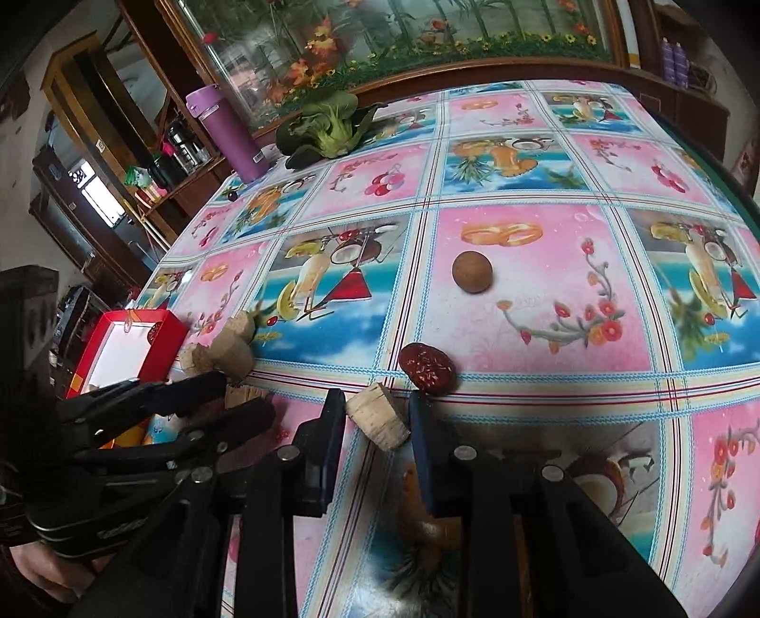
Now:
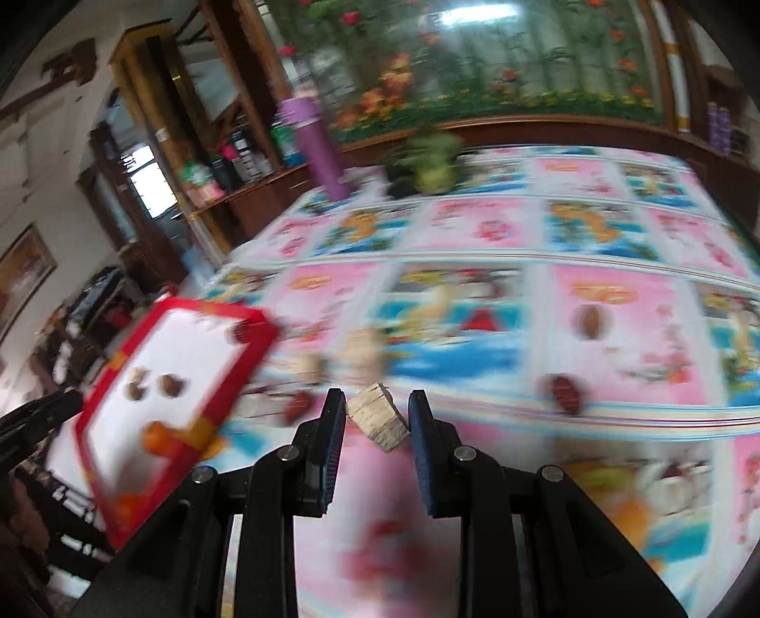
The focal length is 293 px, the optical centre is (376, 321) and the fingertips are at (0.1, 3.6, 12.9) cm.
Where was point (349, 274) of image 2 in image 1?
[246, 257]
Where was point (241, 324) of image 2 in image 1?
[152, 328]
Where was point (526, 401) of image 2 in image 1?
[385, 377]
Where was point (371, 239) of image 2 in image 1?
[270, 216]
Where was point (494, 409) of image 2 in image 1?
[350, 389]
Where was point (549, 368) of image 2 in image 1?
[419, 334]
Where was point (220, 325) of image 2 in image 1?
[144, 331]
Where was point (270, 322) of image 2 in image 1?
[180, 319]
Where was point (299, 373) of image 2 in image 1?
[185, 369]
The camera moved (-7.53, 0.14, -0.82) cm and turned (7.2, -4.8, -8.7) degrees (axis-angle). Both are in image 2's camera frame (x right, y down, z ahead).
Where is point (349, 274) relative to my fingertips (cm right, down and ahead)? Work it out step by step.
Same point in image 1: (246, 257)
Lens distortion: too large to triangulate
Estimated depth ≈ 30.6 cm
Right of the camera = (x - centre x) × depth / focal length = (349 - 376) × 30.6 / 293 = -2.8 cm
Down from the camera = (y - centre y) × depth / focal length = (274 - 321) × 30.6 / 293 = -4.9 cm
From the fingertips = (right, down, depth) - fingertips = (-2.8, -4.9, 30.6) - (0.1, 3.6, 12.9) = (-2.9, -8.5, 17.7) cm
Between the fingers? no
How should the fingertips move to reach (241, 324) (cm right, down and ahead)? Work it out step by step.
Same point in image 1: (152, 328)
Lens distortion: too large to triangulate
Estimated depth ≈ 27.4 cm
Right of the camera ≈ -13.6 cm
Down from the camera ≈ 0.3 cm
From the fingertips = (right, down, depth) - fingertips = (-13.6, 0.3, 27.4) - (0.1, 3.6, 12.9) = (-13.7, -3.3, 14.5) cm
Between the fingers? no
